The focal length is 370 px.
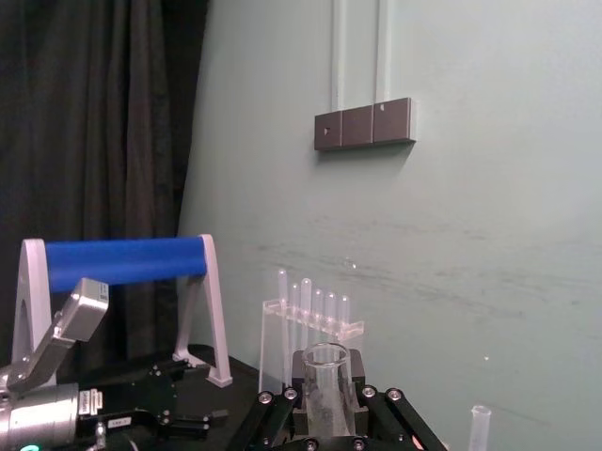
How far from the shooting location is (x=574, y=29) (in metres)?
0.610

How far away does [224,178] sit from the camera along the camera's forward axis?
1.282 m

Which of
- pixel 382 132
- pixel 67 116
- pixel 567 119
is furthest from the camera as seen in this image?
pixel 67 116

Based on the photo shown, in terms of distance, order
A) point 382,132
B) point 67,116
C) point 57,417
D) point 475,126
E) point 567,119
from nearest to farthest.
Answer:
1. point 57,417
2. point 567,119
3. point 475,126
4. point 382,132
5. point 67,116

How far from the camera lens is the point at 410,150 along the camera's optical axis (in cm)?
81.2

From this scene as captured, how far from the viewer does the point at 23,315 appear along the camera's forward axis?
0.507 m

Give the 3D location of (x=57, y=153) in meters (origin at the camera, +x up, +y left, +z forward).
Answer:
(0.218, 0.690, 1.026)

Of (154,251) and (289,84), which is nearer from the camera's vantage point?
(154,251)

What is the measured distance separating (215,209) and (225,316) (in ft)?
1.237

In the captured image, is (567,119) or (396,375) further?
(396,375)

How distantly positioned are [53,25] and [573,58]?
1.265 m

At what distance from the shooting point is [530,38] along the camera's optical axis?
65.1cm

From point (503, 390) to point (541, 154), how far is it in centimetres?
44.0

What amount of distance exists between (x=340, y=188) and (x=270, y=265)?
346 millimetres

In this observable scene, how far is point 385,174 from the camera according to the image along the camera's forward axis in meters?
0.856

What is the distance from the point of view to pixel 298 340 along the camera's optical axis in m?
0.561

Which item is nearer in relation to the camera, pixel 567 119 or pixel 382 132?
pixel 567 119

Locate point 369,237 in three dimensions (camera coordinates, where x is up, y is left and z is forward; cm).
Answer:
(-1.4, -15.4, 89.0)

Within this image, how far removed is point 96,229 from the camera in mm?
1003

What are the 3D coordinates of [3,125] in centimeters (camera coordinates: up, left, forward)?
(28.3, 80.3, 97.7)

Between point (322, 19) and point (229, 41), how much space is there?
40.9cm

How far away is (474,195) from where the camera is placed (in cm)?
72.2

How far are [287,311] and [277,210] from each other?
0.587 metres
